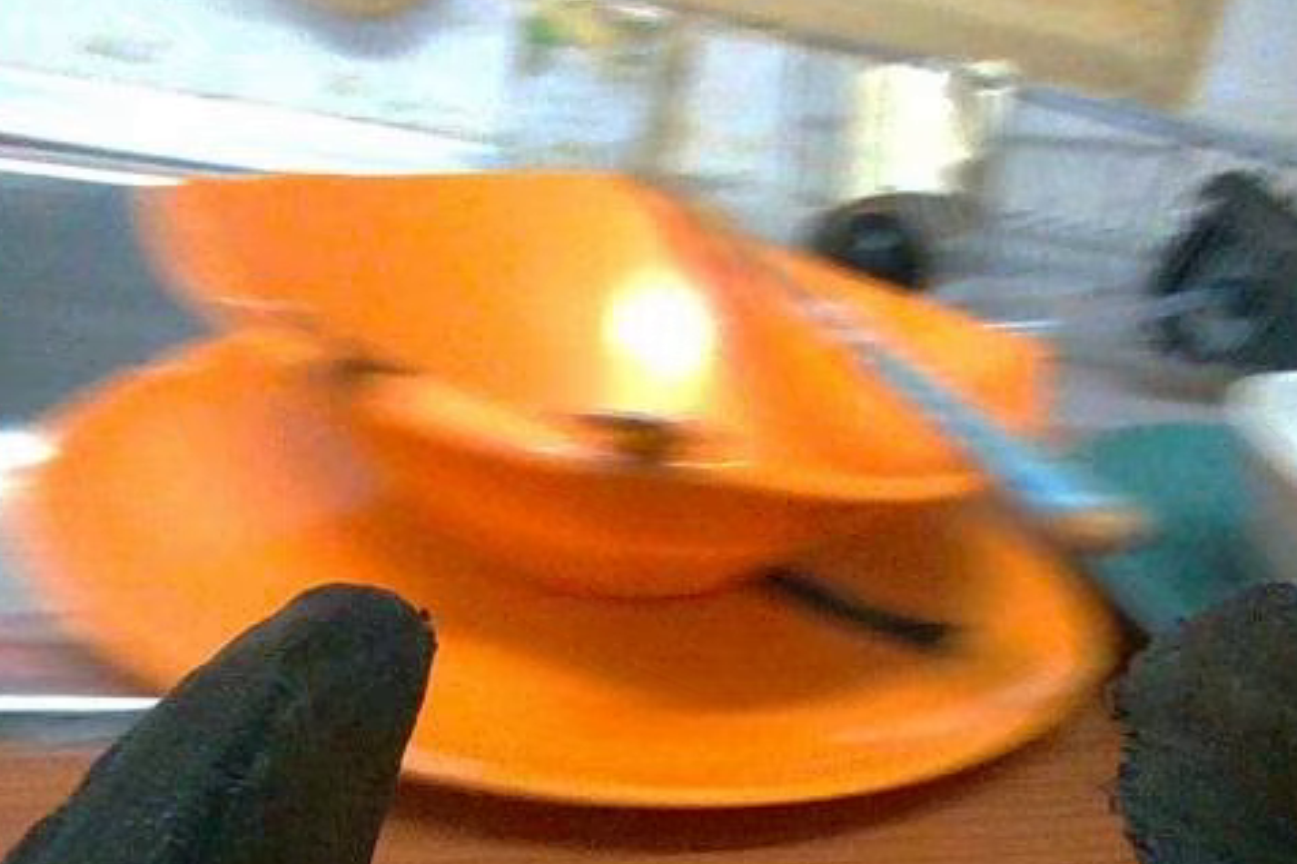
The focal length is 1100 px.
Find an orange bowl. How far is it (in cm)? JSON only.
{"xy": [581, 396], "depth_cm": 31.4}
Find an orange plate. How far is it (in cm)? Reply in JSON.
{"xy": [200, 494], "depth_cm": 22.6}
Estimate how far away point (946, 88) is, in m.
0.54
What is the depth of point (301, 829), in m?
0.07
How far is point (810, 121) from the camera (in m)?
0.63
